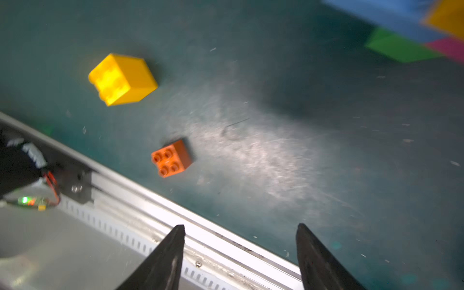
Along the approach axis, how far is the orange brick at pixel (x=172, y=157) ahead of the jaws in mm? Reply in plain English.
The approach-axis offset between the TCP and the orange brick at pixel (x=172, y=157) is 99 millimetres.

How far left or right should I steer the arm to line up with the orange brick at pixel (x=172, y=157) in mm? Reply in plain English.
Lining my fingers up with the orange brick at pixel (x=172, y=157) takes a sideways move of 75 millimetres to the left.

